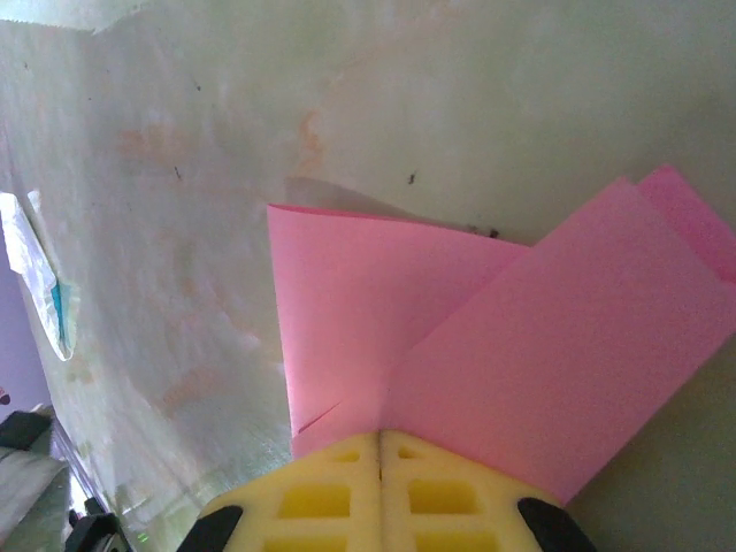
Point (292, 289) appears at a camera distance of 10 centimetres.
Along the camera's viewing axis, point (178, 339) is 17 centimetres out.
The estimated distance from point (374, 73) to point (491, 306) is 4 centimetres.
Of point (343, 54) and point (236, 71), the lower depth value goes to point (343, 54).
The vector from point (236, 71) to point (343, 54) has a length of 4 centimetres.
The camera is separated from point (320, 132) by 9 centimetres.
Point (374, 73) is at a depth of 7 centimetres.
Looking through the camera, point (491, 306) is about 7 centimetres away.
